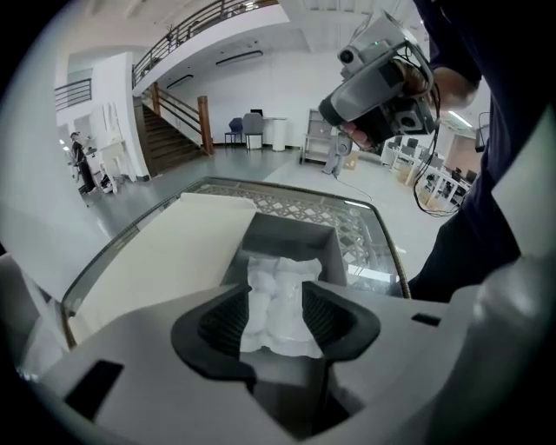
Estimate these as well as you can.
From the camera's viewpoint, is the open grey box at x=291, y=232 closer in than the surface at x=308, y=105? yes
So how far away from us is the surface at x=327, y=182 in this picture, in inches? ~81.6in
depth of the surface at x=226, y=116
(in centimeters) ~278.6cm
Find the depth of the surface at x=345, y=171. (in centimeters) ~267.8cm
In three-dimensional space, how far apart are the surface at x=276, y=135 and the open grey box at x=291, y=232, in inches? ~117.2in
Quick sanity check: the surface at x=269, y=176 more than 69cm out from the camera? yes
